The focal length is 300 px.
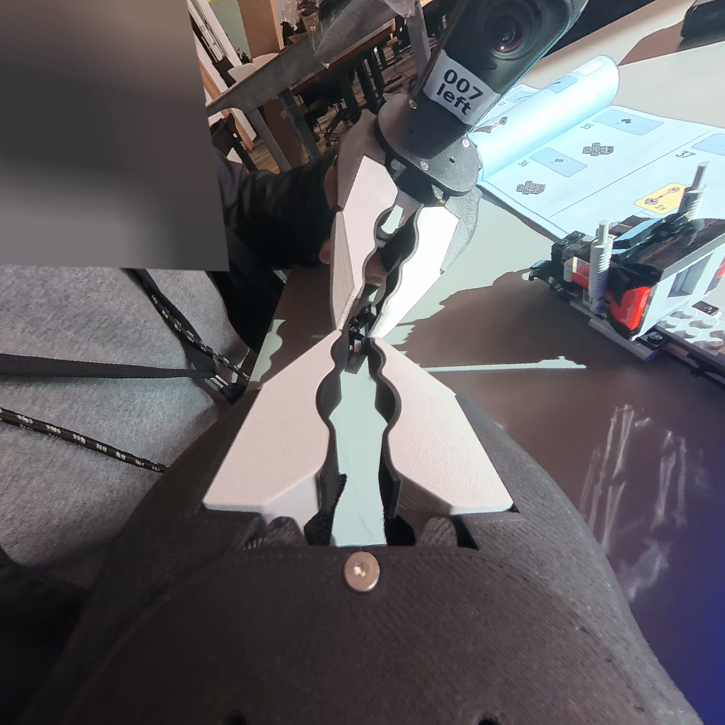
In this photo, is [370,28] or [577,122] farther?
[370,28]

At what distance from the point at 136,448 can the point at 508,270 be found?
0.959ft

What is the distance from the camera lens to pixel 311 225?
312mm

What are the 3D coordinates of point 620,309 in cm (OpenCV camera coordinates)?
(11.8, -2.4, 13.9)

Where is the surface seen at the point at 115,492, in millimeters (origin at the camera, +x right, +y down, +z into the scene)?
(-158, 84, 195)

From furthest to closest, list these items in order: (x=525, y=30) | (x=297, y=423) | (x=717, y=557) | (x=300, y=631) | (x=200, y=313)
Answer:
1. (x=200, y=313)
2. (x=525, y=30)
3. (x=717, y=557)
4. (x=297, y=423)
5. (x=300, y=631)

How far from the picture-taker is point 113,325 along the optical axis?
0.206 m

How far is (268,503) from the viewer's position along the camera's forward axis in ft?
0.210

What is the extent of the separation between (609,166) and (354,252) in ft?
0.763

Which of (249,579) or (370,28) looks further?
(370,28)

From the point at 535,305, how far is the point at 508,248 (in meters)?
0.065

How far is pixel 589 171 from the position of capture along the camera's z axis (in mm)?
243

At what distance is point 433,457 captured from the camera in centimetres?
7.5

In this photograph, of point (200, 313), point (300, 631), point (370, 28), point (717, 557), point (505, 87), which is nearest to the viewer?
point (300, 631)

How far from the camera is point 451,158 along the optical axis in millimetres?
189

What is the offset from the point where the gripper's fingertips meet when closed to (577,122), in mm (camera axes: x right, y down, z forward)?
(201, -207, 128)

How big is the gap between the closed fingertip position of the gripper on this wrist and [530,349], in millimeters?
106

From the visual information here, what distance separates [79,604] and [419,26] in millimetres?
1923

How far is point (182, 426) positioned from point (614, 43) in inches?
23.66

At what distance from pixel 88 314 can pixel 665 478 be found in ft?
1.033

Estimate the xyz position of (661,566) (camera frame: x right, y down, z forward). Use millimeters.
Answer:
(110, 75, 112)

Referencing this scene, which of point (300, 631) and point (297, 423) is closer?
point (300, 631)

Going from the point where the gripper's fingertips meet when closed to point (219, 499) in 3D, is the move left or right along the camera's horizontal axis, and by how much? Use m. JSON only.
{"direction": "left", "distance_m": 0.029}

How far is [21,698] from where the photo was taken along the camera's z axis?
0.474 ft

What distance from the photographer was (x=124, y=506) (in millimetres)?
199

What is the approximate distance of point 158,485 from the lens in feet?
0.220

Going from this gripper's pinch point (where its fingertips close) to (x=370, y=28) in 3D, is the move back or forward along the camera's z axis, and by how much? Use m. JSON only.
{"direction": "forward", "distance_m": 1.120}
